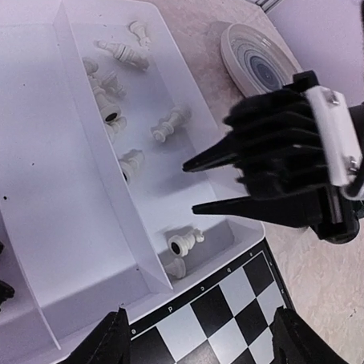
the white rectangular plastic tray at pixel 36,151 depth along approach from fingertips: 10.8 cm
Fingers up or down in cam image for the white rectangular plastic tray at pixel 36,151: up
